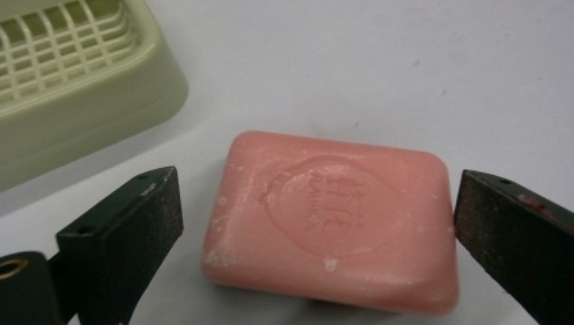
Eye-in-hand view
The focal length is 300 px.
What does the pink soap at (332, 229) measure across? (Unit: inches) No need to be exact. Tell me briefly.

The pink soap at (332, 229) is roughly 2 in across.

